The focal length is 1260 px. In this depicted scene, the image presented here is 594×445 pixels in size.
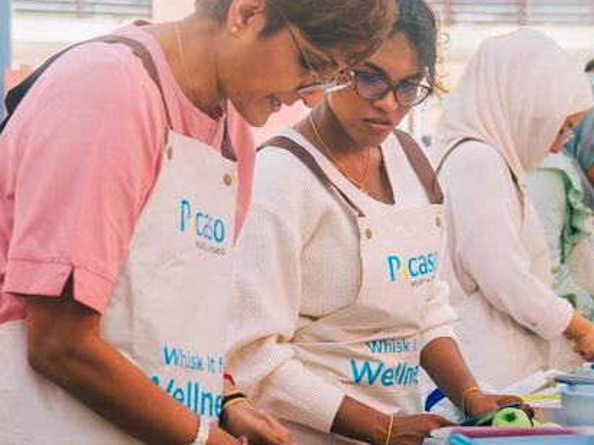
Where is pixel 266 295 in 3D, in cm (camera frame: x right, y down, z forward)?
(-5, 12, 214)

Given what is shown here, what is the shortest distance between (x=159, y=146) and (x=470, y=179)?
4.91 feet

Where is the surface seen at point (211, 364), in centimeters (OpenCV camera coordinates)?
(-12, 19, 174)

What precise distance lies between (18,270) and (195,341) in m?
0.29

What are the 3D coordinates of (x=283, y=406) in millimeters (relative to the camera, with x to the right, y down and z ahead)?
(-22, 313, 2155)

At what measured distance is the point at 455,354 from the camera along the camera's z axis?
253 cm

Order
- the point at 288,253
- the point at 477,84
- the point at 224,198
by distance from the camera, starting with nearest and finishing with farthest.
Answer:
the point at 224,198
the point at 288,253
the point at 477,84

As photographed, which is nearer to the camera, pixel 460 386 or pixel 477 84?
pixel 460 386

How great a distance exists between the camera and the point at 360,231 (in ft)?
7.44

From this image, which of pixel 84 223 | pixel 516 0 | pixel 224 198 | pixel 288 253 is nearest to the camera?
pixel 84 223

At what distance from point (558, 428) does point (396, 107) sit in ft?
2.56

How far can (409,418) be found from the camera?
208 centimetres

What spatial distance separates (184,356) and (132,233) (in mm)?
189

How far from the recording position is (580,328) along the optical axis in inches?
121

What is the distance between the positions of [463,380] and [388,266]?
353 millimetres

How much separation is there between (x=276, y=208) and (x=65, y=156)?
72cm

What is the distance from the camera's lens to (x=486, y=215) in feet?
9.83

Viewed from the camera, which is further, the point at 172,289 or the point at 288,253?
the point at 288,253

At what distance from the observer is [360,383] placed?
2.31 m

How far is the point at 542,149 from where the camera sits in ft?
10.9

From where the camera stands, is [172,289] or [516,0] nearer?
[172,289]

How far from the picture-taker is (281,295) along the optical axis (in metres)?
2.16

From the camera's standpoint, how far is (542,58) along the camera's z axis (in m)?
3.33
